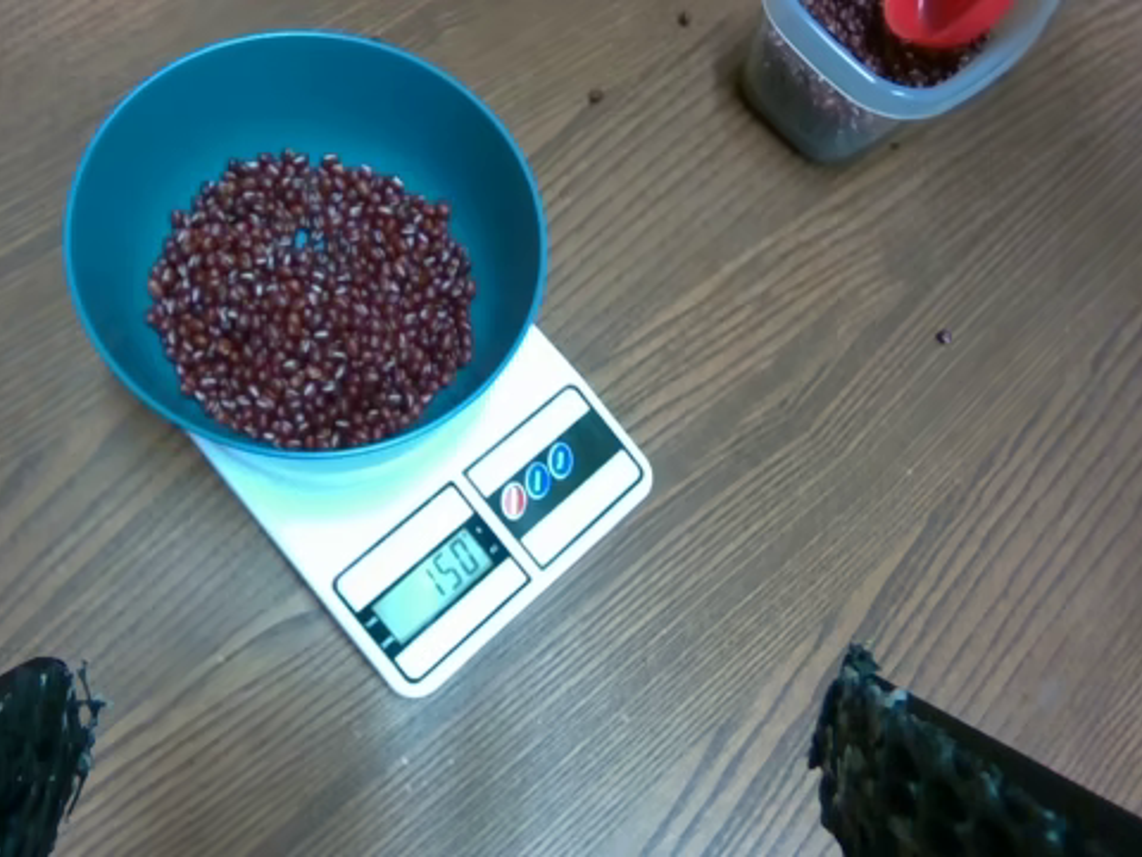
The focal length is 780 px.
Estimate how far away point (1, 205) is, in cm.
36.6
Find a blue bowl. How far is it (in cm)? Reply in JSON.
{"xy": [317, 94], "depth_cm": 31.2}
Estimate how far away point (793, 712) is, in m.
0.35
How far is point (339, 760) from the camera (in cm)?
31.7
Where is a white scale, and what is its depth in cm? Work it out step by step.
Position in the image: (427, 534)
Endpoints: (300, 575), (568, 362)
Span in pixels = √((568 − 300)² + (575 − 362)²) = 342 px
True span ≈ 15.2 cm
Distance from the camera = focal length × true span ÷ span in pixels = 780 × 15.2 ÷ 342 = 34.7 cm
